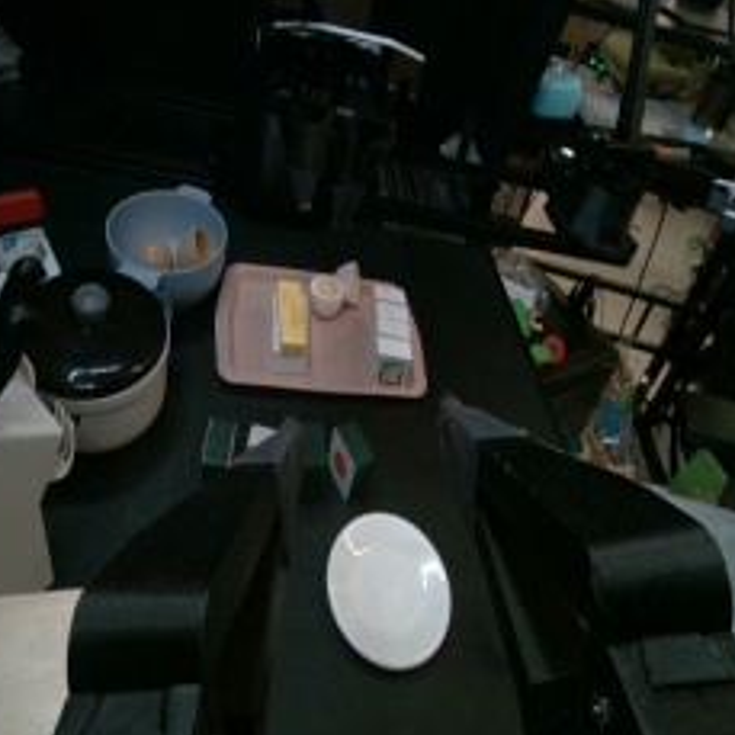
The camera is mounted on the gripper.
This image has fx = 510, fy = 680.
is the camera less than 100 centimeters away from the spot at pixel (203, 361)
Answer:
yes
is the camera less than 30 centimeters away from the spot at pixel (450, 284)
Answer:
no
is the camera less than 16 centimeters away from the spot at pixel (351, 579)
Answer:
no
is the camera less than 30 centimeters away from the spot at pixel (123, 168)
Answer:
no
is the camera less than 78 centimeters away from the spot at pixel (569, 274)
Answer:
no
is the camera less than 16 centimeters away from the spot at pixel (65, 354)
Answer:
no
